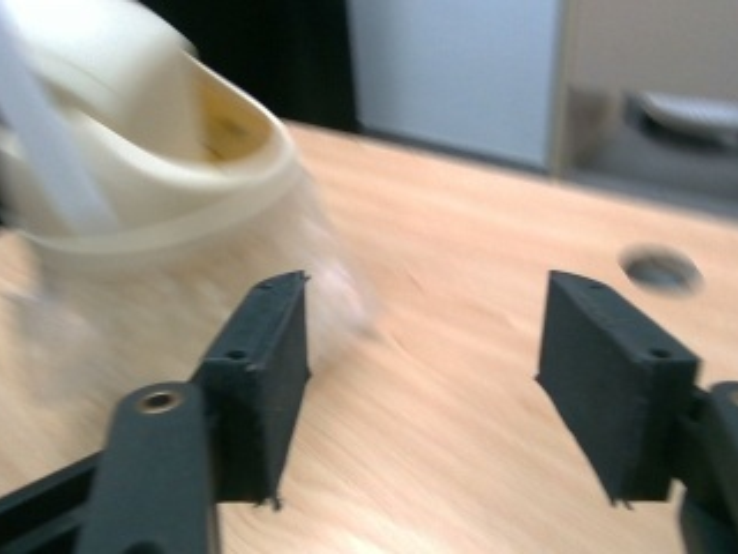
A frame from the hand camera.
Which one's nearer, the spot at pixel (559, 118) or the spot at pixel (123, 26)? Answer: the spot at pixel (123, 26)
what is distance between the spot at pixel (554, 497) and the spot at pixel (213, 285) Answer: 18 centimetres
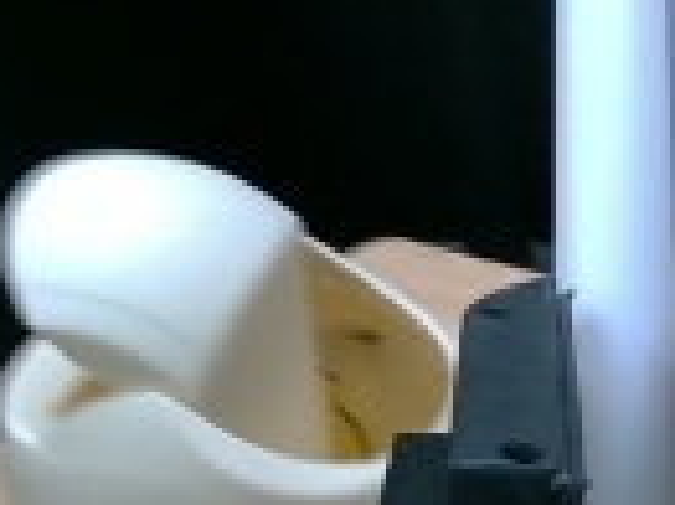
Which one's nearer, the spot at pixel (260, 224) or the spot at pixel (342, 105)? Answer: the spot at pixel (260, 224)
what is distance between the spot at pixel (239, 234) and the spot at pixel (595, 7) Answer: 21 centimetres
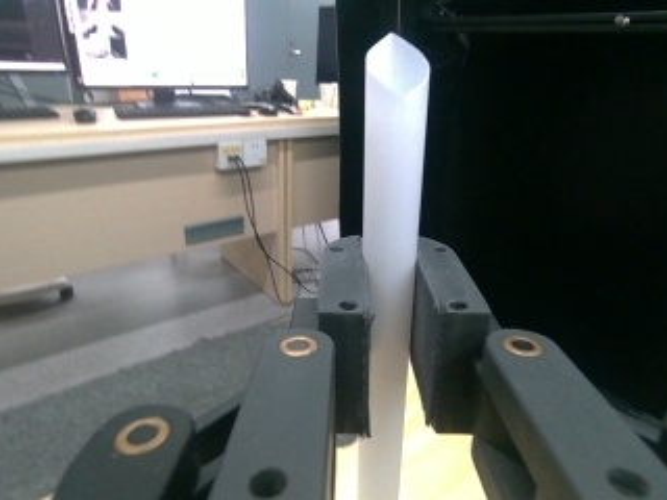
Which one's nearer, the spot at pixel (159, 240) or the spot at pixel (249, 278)? Answer: the spot at pixel (159, 240)
what is distance between the spot at pixel (1, 230) and the spot at pixel (474, 251) Answer: 134 centimetres
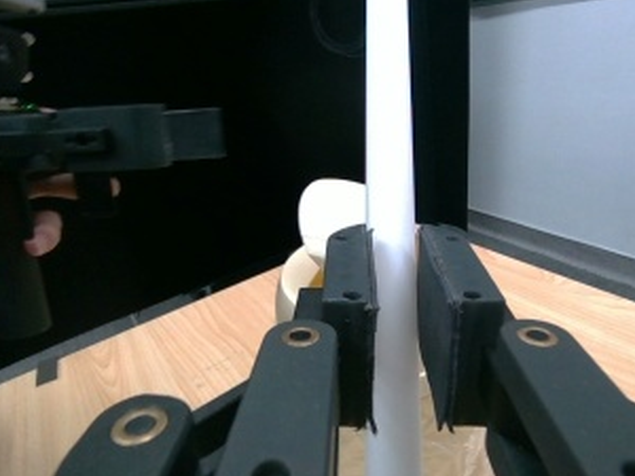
Which one's nearer, the spot at pixel (502, 176) or the spot at pixel (614, 187)? Answer: the spot at pixel (614, 187)
what is distance between the spot at pixel (94, 462) and the spot at pixel (284, 5) Answer: 155 centimetres
